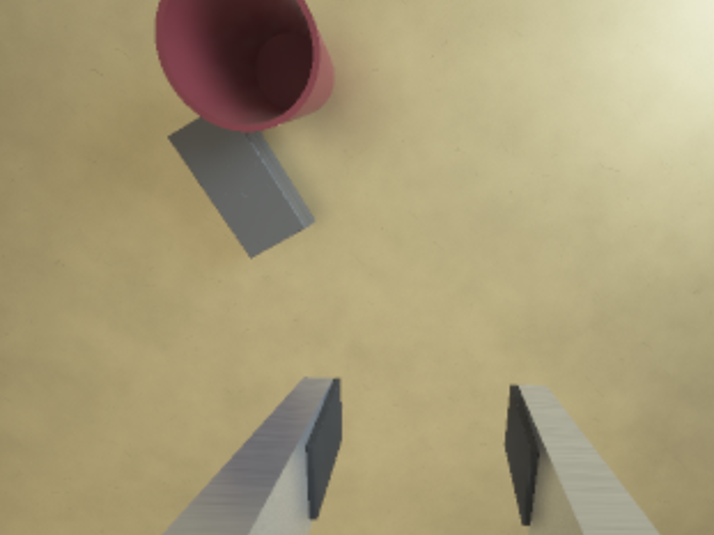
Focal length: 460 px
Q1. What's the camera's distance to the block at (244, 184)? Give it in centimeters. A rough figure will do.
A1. 29 centimeters.

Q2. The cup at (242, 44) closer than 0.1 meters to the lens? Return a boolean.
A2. False

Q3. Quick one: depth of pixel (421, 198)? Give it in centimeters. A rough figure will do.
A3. 30 centimeters.

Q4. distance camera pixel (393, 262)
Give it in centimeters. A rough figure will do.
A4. 31 centimeters.

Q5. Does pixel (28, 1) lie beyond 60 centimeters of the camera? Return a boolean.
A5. False

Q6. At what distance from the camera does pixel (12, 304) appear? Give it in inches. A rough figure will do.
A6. 14 inches.

